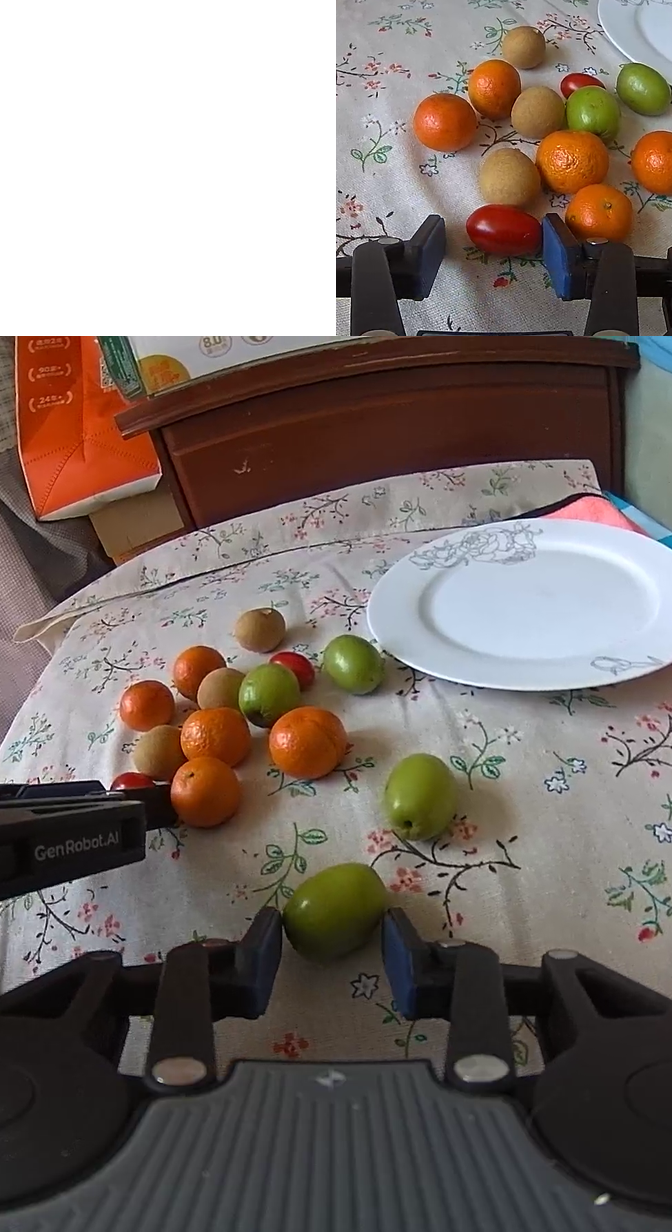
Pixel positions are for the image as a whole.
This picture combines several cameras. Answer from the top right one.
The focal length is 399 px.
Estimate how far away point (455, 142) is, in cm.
19.2
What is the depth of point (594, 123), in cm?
19.4
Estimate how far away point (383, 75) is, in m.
0.248
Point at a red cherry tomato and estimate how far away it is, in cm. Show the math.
Pixel: (504, 229)
Edge pixels: (503, 205), (503, 257)
Size in pixels = 257 - 205 = 52 px
True size: about 2.1 cm
Depth = focal length * true size / size in pixels = 399 * 2.1 / 52 = 16.1 cm
